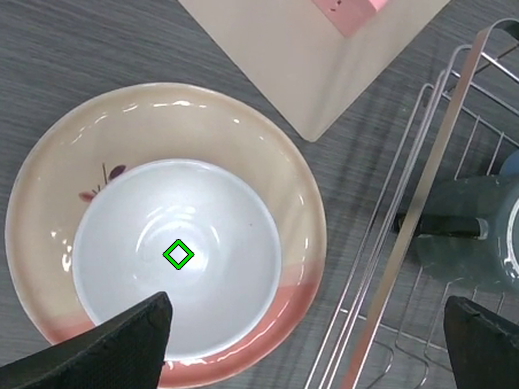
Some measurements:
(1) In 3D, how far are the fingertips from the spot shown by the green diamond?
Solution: 0.189 m.
